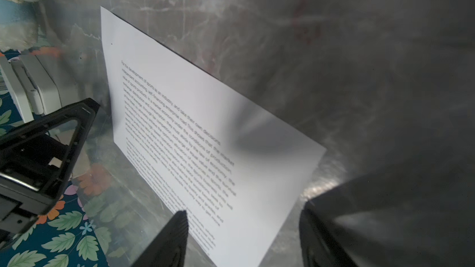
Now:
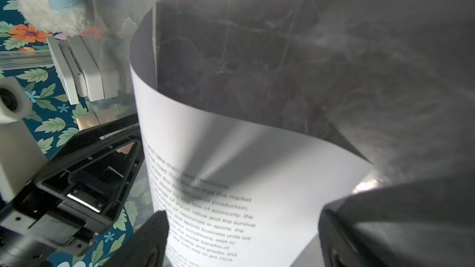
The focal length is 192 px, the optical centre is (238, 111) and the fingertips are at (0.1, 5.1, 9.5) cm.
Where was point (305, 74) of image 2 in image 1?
[198, 36]
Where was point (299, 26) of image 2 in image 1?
out of view
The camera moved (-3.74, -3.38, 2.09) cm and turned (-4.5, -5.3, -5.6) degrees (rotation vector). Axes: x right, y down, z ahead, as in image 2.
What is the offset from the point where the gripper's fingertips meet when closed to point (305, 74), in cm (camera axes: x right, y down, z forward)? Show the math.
Match in image 1: (198, 36)
Lens distortion: small
Without the rotation = (198, 36) rotated by (4.5, 5.3, 5.6) degrees = (224, 16)
Disparity in x = 224 − 305 = -81 px
Pixels from centre = 224 − 238 = -14 px
Depth = (focal length × move right − pixels from centre × move ahead) / disparity = (192 × (-3.74) − (-14) × 2.09) / (-81) = (-718.08 − (-29.26)) / (-81) = -688.82 / (-81) = 8.5 cm
Right of the camera = (x − centre x) × depth / focal length = (305 − 238) × 8.5 / 192 = 3.0 cm
Down from the camera = (y − centre y) × depth / focal length = (74 − 111) × 8.5 / 192 = -1.6 cm
Offset = (right, down, depth) − fingertips = (3.0, -1.6, 8.5) − (0.1, 5.1, 9.5) = (2.9, -6.7, -1.0) cm
Between the fingers? no
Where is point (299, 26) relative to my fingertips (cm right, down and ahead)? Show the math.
Match in image 1: out of view, so can't triangulate
Depth by eye ≈ 8.1 cm
Right of the camera ≈ 2.6 cm
Down from the camera ≈ -3.4 cm
Offset = (right, down, depth) − fingertips = (2.6, -3.4, 8.1) − (0.1, 5.1, 9.5) = (2.5, -8.5, -1.4) cm
Between the fingers? no
